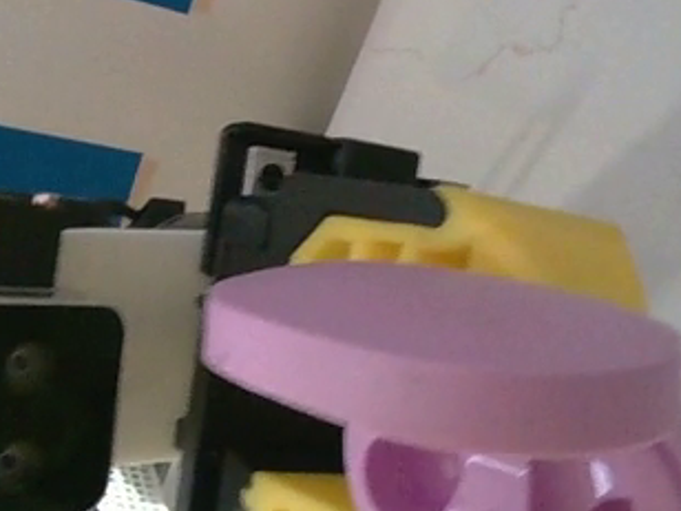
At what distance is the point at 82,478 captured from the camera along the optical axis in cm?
15.4

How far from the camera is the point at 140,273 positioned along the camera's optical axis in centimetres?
17.7

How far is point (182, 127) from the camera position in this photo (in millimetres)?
735

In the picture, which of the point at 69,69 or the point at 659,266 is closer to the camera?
the point at 659,266

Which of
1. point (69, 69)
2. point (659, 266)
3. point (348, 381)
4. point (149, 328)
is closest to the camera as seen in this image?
point (348, 381)

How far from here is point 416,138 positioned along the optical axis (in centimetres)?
62.8

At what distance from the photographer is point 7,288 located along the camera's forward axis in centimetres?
15.3

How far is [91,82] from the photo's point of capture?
2.242ft

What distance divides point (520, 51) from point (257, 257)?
0.421 meters

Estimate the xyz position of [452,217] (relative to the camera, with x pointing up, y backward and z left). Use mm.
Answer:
(6, -133, -17)

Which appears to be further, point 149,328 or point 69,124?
point 69,124

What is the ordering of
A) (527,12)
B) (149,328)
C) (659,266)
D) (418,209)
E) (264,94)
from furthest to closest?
(264,94), (527,12), (659,266), (149,328), (418,209)

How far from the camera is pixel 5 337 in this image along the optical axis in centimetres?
14.1

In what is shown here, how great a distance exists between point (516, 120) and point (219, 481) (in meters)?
0.417

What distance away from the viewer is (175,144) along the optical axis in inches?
29.22

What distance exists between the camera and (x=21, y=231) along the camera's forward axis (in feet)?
0.523

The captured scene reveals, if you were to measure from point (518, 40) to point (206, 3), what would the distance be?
26.5 centimetres

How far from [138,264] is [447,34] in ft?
1.570

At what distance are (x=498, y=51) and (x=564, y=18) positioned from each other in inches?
2.20

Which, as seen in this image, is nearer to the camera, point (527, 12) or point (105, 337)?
point (105, 337)

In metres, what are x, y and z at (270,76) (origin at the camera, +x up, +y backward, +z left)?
(0.153, -0.744, 0.060)

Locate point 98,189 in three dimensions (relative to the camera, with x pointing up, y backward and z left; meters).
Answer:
(0.056, -0.733, 0.206)

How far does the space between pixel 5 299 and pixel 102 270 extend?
2.9 centimetres
